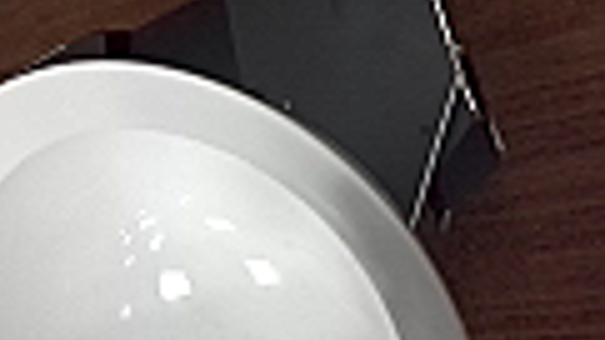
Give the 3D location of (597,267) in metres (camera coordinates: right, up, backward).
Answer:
(0.398, -0.132, -0.575)

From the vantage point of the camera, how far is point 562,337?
59.5 cm

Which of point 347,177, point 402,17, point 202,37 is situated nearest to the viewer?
point 347,177

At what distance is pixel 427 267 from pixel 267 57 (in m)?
0.40

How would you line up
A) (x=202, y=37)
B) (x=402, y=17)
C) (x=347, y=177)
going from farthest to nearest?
1. (x=202, y=37)
2. (x=402, y=17)
3. (x=347, y=177)

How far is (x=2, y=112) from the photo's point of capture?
0.522 ft

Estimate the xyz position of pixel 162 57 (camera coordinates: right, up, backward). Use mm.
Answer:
(-183, 149, -620)

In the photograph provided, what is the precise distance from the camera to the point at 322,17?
18.78 inches

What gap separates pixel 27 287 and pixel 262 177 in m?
0.09

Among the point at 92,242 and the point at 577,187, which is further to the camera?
the point at 577,187

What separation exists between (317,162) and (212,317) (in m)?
0.07

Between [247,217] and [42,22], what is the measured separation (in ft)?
3.09

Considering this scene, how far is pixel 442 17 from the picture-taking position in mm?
423

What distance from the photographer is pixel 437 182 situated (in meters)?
0.42

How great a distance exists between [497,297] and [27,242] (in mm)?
611

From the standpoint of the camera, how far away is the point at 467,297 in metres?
0.65

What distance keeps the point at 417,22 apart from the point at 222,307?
0.36 metres

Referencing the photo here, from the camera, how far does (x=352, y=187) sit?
0.14 m

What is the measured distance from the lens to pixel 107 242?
172mm

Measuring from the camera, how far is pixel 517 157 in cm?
60.9

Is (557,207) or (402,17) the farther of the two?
(557,207)

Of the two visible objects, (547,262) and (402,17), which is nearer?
(402,17)

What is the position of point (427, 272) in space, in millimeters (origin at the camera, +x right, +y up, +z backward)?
(40, -33, -142)
